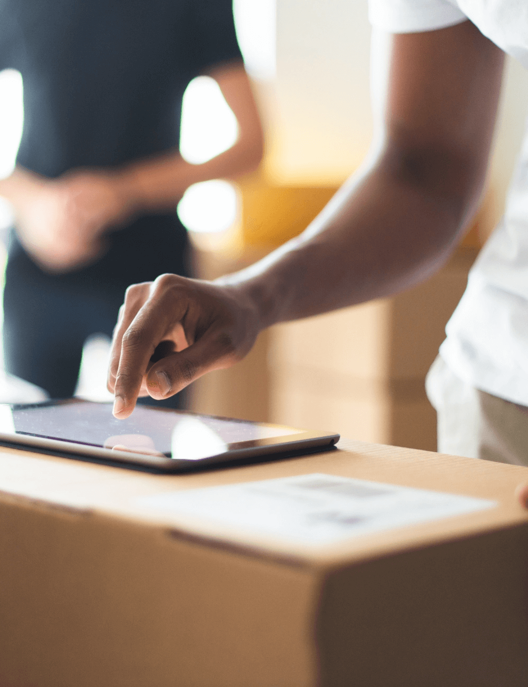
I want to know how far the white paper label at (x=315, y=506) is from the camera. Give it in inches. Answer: 28.9 in.
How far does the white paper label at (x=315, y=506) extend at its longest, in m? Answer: 0.210 m.
